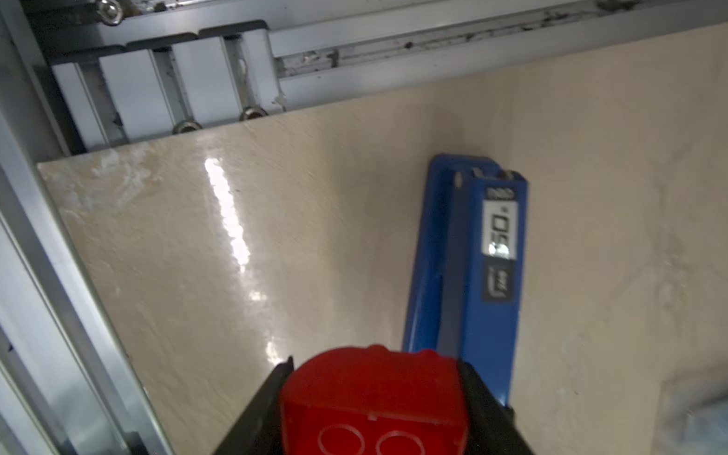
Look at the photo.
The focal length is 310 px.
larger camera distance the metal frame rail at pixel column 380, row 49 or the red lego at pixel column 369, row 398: the metal frame rail
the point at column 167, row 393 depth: 162 mm
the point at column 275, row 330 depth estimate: 157 mm
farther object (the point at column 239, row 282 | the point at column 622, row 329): the point at column 622, row 329
